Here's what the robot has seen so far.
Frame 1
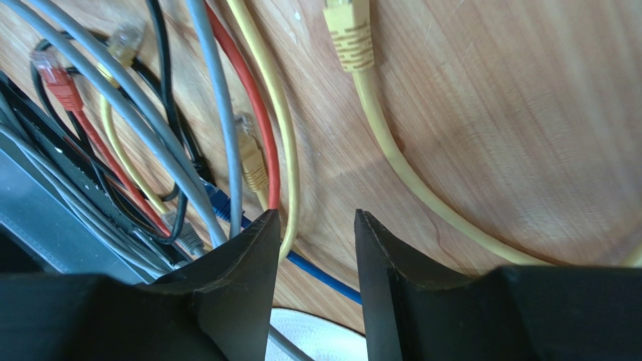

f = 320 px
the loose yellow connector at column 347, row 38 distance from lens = 10.8 cm.
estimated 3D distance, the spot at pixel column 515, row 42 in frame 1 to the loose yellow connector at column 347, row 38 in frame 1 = 5.1 cm.
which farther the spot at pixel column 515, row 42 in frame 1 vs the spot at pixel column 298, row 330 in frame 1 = The spot at pixel column 298, row 330 in frame 1.
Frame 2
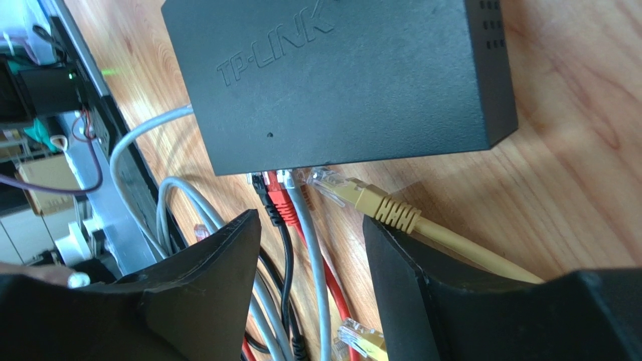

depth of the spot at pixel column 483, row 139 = 8.2 cm.
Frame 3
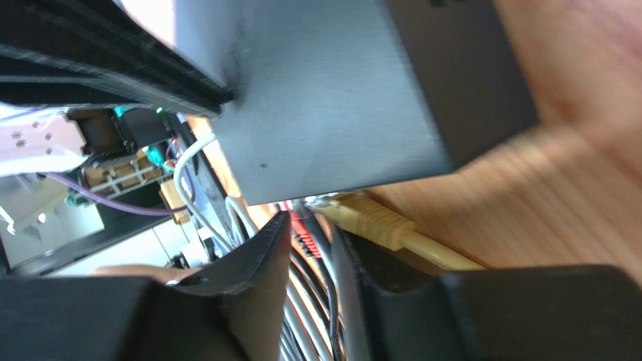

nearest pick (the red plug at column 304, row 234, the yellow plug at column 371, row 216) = The yellow plug.
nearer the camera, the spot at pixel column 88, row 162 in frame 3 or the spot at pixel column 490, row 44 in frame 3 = The spot at pixel column 490, row 44 in frame 3.
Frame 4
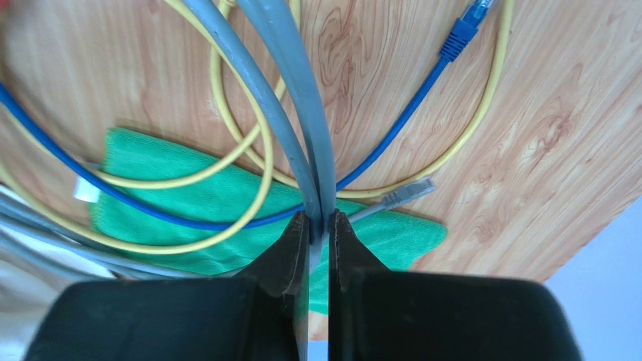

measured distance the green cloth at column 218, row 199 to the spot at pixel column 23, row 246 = 16.7 cm.
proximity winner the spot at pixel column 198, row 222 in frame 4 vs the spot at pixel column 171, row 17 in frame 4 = The spot at pixel column 171, row 17 in frame 4.
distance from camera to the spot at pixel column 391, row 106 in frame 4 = 22.2 cm.
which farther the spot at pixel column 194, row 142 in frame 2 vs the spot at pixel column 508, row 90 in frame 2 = The spot at pixel column 194, row 142 in frame 2.
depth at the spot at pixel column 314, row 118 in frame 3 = 8.0 cm.
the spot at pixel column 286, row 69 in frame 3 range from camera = 8.4 cm.
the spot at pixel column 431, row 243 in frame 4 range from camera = 31.7 cm.
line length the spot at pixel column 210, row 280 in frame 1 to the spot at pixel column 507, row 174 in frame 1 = 11.1 cm.
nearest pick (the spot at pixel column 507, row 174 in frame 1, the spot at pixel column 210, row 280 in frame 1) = The spot at pixel column 210, row 280 in frame 1.
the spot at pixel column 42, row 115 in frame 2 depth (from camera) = 41.9 cm.
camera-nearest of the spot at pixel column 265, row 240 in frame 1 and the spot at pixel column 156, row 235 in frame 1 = The spot at pixel column 265, row 240 in frame 1.
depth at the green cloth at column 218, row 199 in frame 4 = 24.2 cm.
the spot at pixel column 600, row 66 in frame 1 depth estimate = 9.1 cm.
